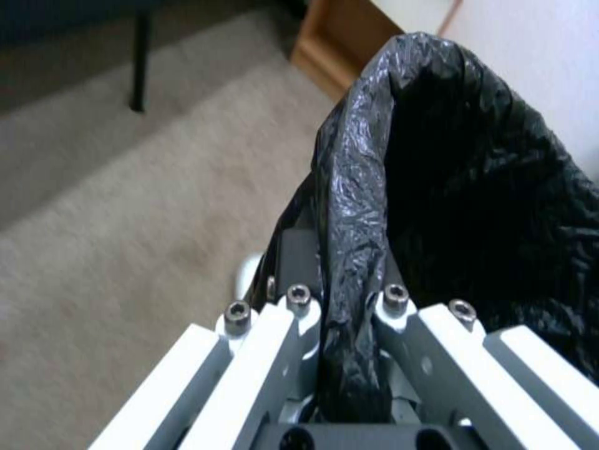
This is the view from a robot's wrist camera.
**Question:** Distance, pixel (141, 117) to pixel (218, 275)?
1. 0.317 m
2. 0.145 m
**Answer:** 1

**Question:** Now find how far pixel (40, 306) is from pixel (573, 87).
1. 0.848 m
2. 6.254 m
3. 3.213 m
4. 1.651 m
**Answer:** 4

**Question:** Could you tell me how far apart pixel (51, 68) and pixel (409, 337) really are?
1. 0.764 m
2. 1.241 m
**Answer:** 1

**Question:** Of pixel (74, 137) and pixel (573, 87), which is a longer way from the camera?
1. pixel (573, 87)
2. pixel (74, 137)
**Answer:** 1

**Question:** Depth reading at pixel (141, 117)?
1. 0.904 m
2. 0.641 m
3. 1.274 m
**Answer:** 2

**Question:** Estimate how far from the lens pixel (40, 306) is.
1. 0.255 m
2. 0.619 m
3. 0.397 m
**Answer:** 3

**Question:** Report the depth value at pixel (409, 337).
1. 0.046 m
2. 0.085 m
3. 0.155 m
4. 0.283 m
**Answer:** 2

